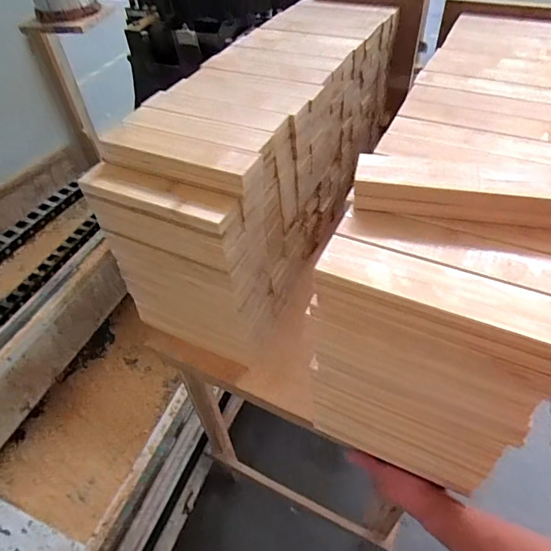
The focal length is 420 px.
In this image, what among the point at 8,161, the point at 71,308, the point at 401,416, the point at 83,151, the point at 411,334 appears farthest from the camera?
the point at 83,151

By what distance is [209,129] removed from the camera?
1.504ft

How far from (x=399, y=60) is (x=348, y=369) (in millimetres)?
622

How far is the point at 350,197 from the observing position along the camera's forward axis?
1.205 ft

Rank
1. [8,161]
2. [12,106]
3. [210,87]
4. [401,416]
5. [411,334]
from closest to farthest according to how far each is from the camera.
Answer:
[411,334] < [401,416] < [210,87] < [12,106] < [8,161]

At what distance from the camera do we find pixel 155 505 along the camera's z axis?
853mm

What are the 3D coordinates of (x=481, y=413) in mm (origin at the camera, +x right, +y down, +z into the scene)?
(168, 111, 347)

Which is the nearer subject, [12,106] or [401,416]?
[401,416]

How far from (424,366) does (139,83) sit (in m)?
1.05

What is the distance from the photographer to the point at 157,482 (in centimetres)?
86.3

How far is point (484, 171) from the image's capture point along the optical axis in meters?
0.33

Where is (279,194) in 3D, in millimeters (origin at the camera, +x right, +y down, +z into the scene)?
(5, -99, 510)

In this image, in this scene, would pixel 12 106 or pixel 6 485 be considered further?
pixel 12 106

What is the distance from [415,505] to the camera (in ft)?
1.55

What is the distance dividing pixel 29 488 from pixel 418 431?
3.631 ft

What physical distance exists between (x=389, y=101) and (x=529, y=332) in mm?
655

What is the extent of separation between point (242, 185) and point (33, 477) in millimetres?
1118

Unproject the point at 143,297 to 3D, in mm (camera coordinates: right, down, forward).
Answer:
(-181, 29, 590)

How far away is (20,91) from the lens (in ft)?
4.30

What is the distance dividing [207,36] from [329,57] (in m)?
0.55

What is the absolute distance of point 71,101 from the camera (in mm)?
1586

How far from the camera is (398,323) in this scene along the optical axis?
0.32m

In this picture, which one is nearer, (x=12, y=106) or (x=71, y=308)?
(x=71, y=308)
